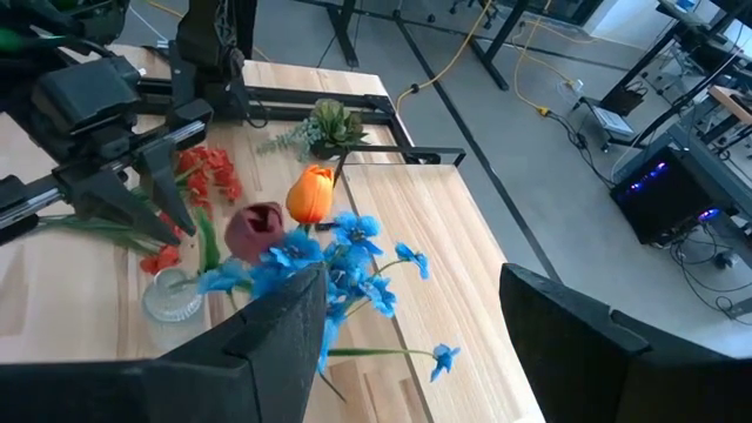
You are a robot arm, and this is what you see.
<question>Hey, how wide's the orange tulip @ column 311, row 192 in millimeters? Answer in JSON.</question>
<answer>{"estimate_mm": 31}</answer>
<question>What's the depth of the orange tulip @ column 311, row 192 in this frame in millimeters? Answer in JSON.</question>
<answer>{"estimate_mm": 266}</answer>
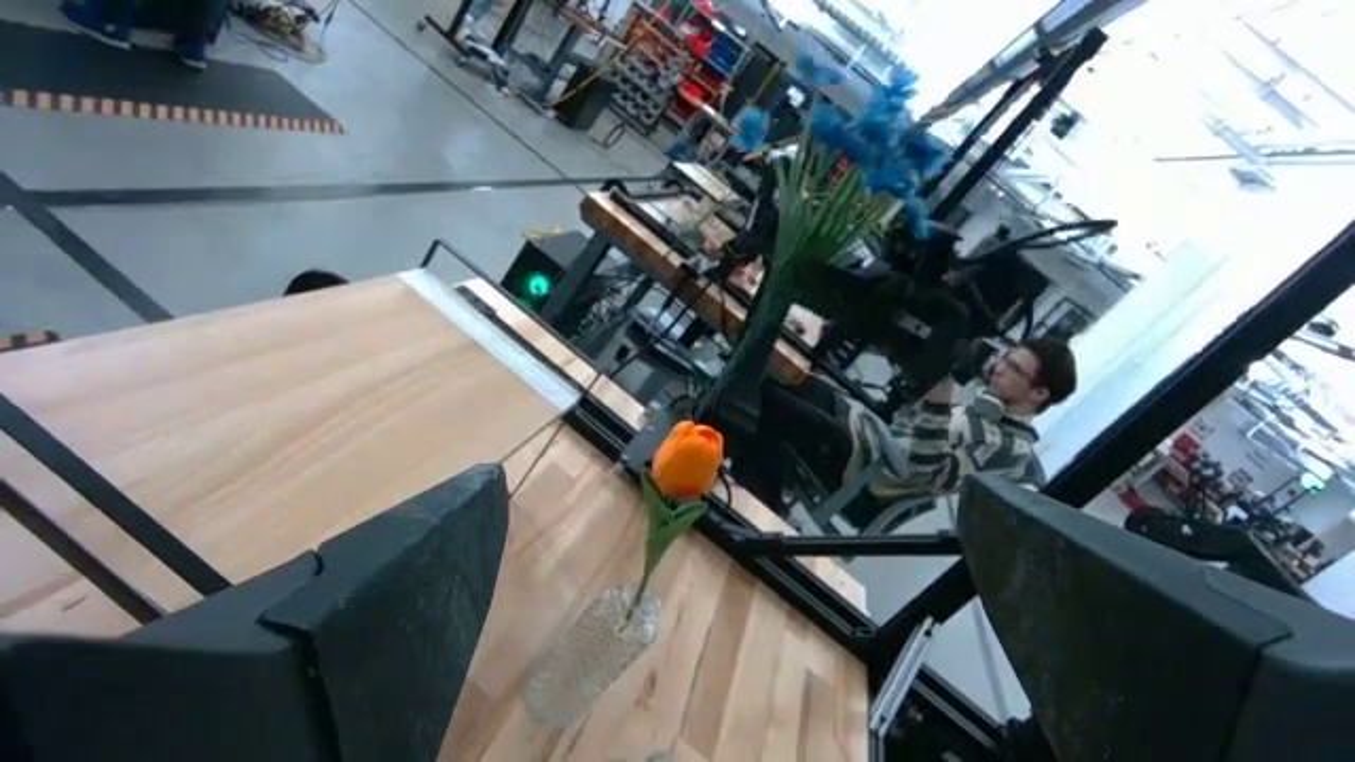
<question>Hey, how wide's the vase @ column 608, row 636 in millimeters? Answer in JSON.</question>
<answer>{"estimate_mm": 51}</answer>
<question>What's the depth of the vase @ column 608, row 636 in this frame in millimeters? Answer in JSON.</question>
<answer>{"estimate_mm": 506}</answer>
